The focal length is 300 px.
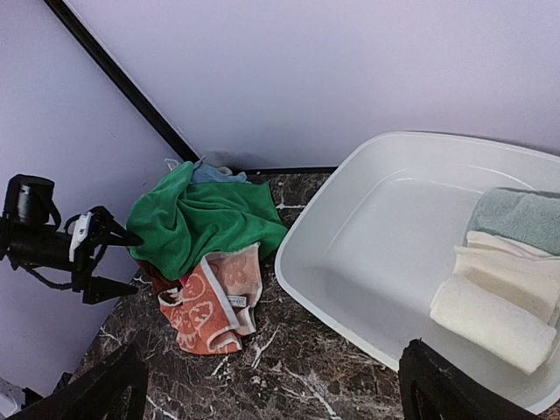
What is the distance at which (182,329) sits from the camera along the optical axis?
419 mm

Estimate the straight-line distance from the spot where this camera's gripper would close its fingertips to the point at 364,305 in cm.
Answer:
27.9

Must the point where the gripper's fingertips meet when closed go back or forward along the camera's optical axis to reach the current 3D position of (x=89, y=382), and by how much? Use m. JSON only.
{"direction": "back", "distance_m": 0.031}

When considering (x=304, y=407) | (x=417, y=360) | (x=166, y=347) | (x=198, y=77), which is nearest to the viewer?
(x=417, y=360)

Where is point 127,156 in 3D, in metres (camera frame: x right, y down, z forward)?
(-0.393, -0.148, 0.744)

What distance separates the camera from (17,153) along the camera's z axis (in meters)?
0.527

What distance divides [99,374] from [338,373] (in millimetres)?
305

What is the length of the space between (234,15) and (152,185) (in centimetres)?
54.4

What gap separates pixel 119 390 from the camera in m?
0.075

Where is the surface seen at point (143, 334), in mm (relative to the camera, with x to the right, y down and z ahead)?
(-261, 252, 536)

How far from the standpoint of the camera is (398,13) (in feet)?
0.928

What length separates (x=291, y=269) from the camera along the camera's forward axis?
14.52 inches

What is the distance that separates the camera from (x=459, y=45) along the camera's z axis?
270mm

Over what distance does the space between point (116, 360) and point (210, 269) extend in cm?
38.2

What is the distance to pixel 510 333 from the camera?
19.3cm

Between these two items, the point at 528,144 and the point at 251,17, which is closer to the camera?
the point at 528,144

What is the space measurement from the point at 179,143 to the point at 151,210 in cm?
40.1

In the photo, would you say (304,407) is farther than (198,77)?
No

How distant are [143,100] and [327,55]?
55.4 centimetres

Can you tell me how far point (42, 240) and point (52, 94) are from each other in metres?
0.471

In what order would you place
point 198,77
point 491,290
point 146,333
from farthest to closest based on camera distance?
1. point 198,77
2. point 146,333
3. point 491,290

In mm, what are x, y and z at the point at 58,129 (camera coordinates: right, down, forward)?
(-533, -204, 599)

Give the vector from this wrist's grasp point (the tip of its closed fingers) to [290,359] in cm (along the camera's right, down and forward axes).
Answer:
(2.3, 13.8, 25.8)

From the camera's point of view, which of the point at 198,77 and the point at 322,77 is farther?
the point at 198,77

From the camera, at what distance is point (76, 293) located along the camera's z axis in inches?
25.42

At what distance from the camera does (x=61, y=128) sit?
1.984 feet

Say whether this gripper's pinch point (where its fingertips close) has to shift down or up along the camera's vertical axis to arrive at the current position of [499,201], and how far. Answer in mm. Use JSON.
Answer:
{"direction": "up", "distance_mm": 62}
